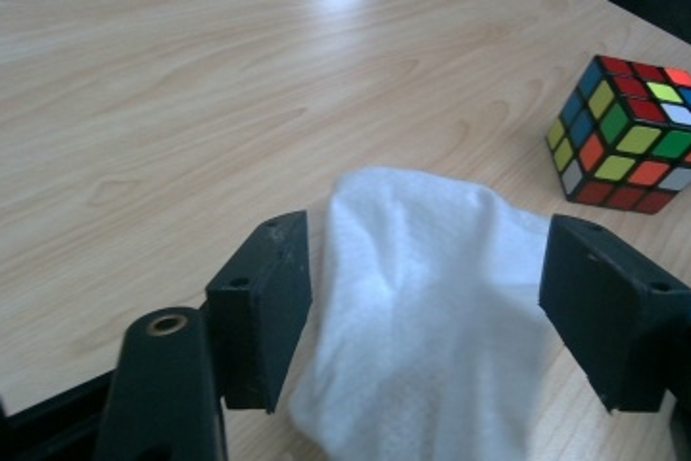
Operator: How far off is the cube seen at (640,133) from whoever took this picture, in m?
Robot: Around 0.189 meters
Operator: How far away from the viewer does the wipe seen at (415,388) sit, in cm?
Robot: Around 14.4 centimeters
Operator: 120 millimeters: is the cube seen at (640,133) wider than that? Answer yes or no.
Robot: No
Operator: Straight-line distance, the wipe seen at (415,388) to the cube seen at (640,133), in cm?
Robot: Around 15.2 centimeters
